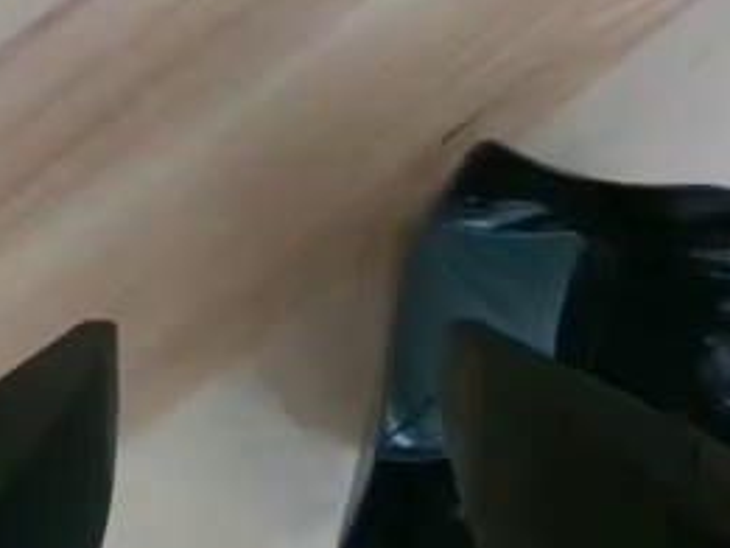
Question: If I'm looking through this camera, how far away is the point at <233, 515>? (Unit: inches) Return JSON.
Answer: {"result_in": 7.7}

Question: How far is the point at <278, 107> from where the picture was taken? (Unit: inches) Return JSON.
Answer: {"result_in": 6.8}

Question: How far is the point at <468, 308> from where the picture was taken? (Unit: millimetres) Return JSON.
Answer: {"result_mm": 163}

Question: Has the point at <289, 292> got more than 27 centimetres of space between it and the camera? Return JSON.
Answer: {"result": false}

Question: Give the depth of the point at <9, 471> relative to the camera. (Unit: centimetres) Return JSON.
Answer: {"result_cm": 6.5}

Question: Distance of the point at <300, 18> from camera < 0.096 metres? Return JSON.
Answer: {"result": false}

